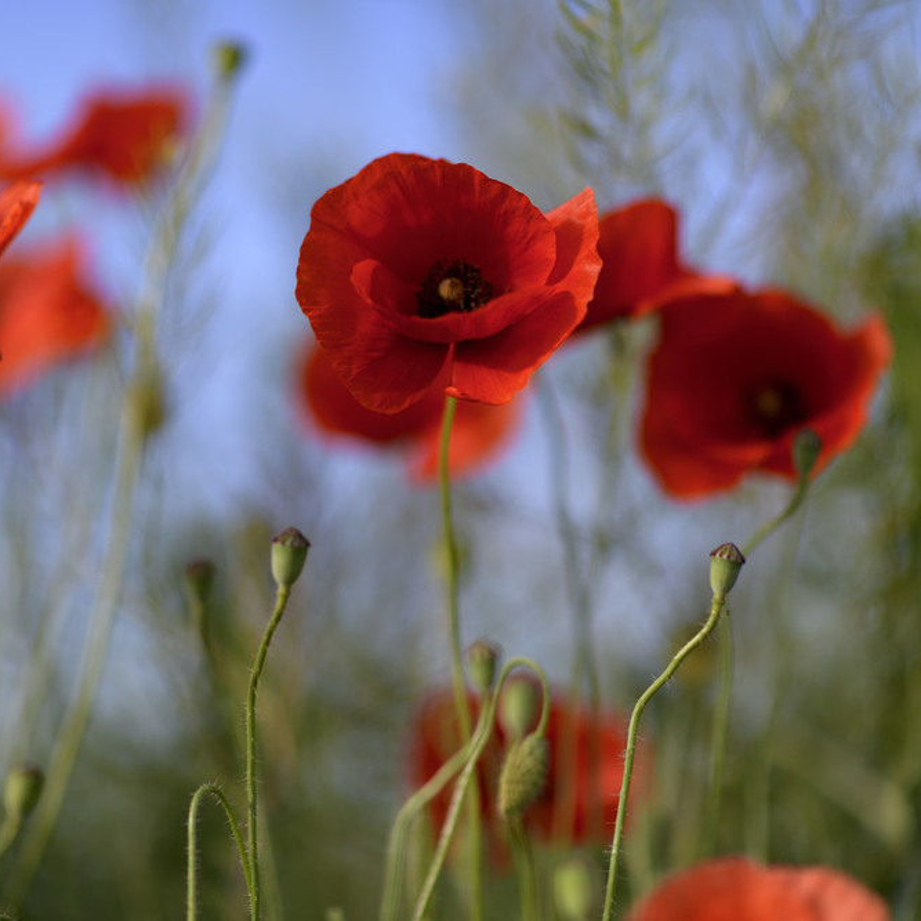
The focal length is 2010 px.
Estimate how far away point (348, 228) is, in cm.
42.1
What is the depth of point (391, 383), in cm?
42.2
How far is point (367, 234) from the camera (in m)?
0.425
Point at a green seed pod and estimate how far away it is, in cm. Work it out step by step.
Pixel: (524, 775)
Endpoints: (504, 818), (540, 733)
Size in pixels = sqrt((540 - 504)^2 + (818 - 733)^2) = 92 px
Actual size ≈ 1.9 cm
Distance from the camera = focal length * actual size / size in pixels = 2010 * 1.9 / 92 = 41.5 cm
